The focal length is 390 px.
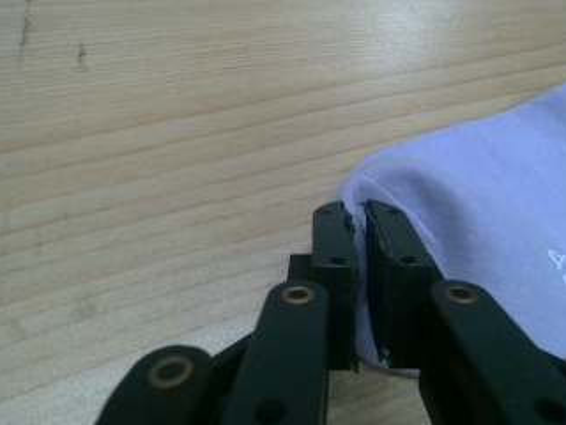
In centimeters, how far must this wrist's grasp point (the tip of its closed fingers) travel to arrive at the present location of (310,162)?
3.2

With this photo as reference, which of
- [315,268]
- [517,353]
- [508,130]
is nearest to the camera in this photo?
[517,353]

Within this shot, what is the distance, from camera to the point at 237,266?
113 mm

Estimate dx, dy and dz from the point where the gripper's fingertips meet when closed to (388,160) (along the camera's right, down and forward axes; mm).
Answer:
(12, -23, 0)

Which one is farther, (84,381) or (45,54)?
(45,54)

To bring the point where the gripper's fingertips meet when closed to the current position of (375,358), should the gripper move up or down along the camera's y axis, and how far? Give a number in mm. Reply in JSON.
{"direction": "down", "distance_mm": 28}

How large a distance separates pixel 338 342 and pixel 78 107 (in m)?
0.124

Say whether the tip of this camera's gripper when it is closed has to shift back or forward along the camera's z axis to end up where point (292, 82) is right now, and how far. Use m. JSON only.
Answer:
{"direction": "forward", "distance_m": 0.037}

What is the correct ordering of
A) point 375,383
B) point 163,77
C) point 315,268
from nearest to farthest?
point 315,268 → point 375,383 → point 163,77

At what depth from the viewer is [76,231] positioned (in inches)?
4.66

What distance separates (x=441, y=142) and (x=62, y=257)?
122 millimetres

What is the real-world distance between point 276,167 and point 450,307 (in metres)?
0.080

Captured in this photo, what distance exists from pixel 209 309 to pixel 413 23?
150 mm

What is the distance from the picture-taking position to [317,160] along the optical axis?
13.1 cm

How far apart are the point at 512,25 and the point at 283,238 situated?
0.498ft

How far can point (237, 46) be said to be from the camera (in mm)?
158

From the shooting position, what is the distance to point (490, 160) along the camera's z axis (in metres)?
0.115

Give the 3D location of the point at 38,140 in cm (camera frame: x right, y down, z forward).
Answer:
(-8.1, -2.4, 13.5)

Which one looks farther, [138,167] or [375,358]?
[138,167]

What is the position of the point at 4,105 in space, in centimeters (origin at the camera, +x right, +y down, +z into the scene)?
(-9.7, -3.7, 14.2)

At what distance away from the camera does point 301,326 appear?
0.061 m

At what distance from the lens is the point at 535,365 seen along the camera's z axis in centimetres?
4.8

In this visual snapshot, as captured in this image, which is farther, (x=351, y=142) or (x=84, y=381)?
(x=351, y=142)

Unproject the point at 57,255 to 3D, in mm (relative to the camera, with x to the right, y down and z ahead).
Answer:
(-64, 12, 115)

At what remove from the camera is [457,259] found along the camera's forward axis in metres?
0.096

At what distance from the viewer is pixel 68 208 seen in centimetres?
12.2

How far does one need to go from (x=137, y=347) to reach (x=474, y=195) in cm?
9.8
